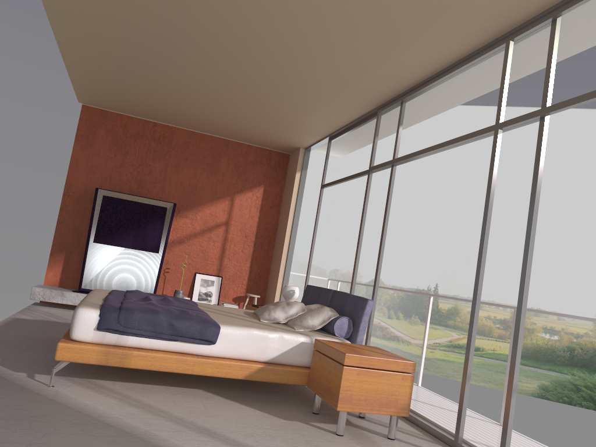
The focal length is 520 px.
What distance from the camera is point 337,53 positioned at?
16.0 feet

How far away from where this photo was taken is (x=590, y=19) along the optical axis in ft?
12.0

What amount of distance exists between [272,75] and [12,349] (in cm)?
371

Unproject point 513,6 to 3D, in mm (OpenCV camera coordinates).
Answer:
(1521, -1537, 3650)

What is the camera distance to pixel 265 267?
8.94 metres

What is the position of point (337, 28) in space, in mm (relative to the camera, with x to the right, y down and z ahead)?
(335, -1658, 4397)

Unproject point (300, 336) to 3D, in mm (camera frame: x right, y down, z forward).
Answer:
(21, 922, 4225)

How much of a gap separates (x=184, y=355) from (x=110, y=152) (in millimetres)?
5318

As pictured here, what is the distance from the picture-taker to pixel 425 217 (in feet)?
80.4

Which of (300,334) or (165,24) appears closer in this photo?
(300,334)

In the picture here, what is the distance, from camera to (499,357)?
22.4 metres

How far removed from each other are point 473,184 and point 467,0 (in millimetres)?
21445

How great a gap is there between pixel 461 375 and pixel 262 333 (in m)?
21.0

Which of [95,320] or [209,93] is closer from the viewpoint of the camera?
[95,320]

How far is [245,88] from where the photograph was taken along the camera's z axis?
20.4ft

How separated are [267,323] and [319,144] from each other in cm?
409

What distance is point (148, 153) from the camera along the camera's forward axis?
27.7ft

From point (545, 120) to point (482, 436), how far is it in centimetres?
236

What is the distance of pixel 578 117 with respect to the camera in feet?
74.8

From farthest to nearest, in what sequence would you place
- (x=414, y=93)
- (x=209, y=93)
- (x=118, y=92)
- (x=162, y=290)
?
(x=162, y=290), (x=118, y=92), (x=209, y=93), (x=414, y=93)

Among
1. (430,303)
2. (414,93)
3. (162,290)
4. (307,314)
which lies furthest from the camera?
(162,290)

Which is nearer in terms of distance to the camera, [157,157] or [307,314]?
[307,314]

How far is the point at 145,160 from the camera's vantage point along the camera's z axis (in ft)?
27.6
